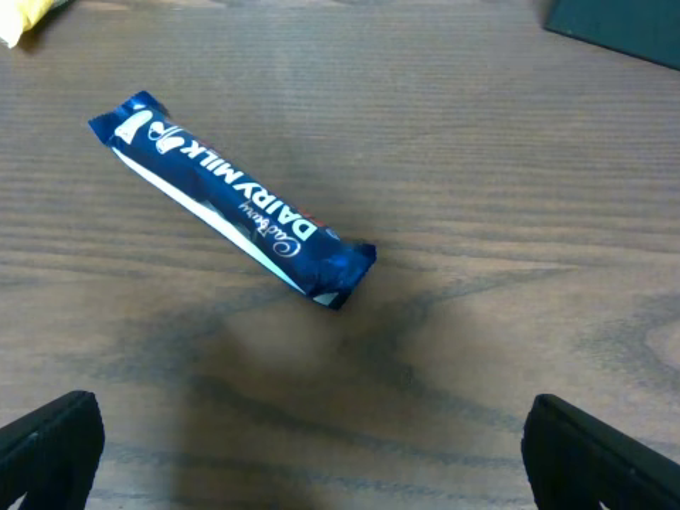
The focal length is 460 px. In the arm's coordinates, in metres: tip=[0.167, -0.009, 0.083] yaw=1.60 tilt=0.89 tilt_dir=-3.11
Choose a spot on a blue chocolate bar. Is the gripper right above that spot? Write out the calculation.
Blue chocolate bar: at (323, 264)
Going straight down, the gripper lands at: (305, 442)
Gap right in the picture ~ 0.007 m
Gap up in the picture ~ 0.068 m
Picture right, in the arm's axes = (cos(yaw), sin(yaw)) = (cos(1.60), sin(1.60)) = (-0.029, 1.000)
Picture up, in the arm's axes = (-sin(yaw), cos(yaw)) = (-1.000, -0.029)
Move = gap right * picture right + gap up * picture up = 0.007 * (-0.029, 1.000) + 0.068 * (-1.000, -0.029) = (-0.068, 0.005) m
Target = tip + move = (0.167, -0.009) + (-0.068, 0.005) = (0.099, -0.004) m
Distance to move = sqrt((-0.068)**2 + 0.005**2) = 0.068 m
Lined up (within 0.02 m)? 0.068 >= 0.02, so no
